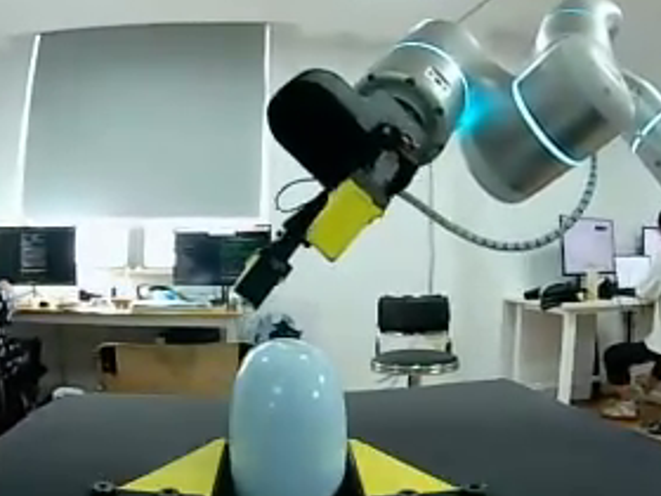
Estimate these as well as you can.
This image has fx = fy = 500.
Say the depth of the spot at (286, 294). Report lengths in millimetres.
That's 2818 millimetres.
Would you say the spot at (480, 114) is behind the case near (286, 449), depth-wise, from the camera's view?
Yes
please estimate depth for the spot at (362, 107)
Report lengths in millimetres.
The spot at (362, 107) sits about 349 millimetres away.
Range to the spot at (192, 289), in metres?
Looks like 2.607 metres.
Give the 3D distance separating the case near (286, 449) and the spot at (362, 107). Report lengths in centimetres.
Roughly 29.3 centimetres in a straight line.
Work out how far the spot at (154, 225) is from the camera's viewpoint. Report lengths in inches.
It's about 107.5 inches away.
